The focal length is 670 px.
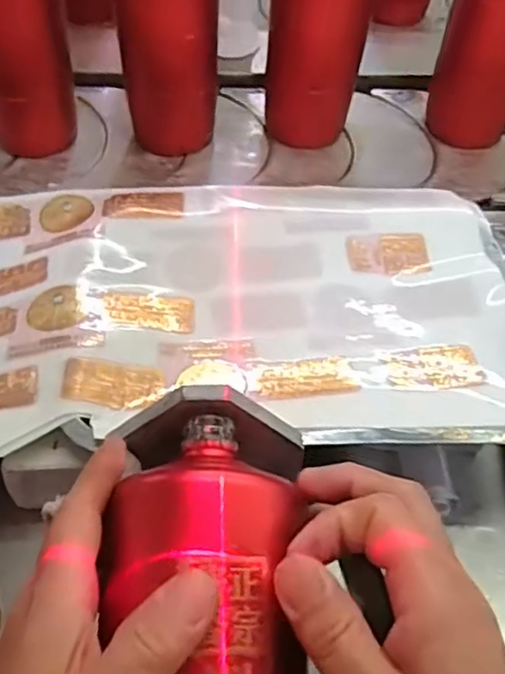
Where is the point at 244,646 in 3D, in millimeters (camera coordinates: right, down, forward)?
(-3, 107, 235)

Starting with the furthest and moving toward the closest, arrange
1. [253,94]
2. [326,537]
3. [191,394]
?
[253,94], [191,394], [326,537]

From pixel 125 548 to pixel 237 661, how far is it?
2.39 inches

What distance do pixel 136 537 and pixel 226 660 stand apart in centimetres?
5.8

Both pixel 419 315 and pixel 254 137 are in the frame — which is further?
pixel 254 137

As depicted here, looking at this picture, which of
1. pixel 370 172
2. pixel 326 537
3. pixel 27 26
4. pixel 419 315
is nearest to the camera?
pixel 326 537

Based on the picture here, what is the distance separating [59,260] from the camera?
45.3 cm

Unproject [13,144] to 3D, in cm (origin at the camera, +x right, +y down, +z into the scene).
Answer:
(-21.4, -17.2, 57.9)

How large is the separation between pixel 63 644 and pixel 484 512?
293mm

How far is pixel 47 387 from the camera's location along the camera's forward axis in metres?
0.382

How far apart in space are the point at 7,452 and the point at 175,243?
7.58 inches

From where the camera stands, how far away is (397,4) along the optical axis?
0.757 m

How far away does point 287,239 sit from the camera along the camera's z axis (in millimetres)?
485

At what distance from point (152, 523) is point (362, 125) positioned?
49.2cm

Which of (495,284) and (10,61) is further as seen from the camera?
(10,61)

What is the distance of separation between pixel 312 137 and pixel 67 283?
291 millimetres

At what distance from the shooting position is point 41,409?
371 millimetres

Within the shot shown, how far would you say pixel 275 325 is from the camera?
0.443m

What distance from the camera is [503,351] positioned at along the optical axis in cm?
42.8

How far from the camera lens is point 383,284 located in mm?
467

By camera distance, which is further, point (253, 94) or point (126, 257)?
point (253, 94)

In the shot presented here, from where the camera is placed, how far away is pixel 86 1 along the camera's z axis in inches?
27.82

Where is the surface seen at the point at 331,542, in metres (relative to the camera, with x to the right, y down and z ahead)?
(0.029, 0.076, 0.251)
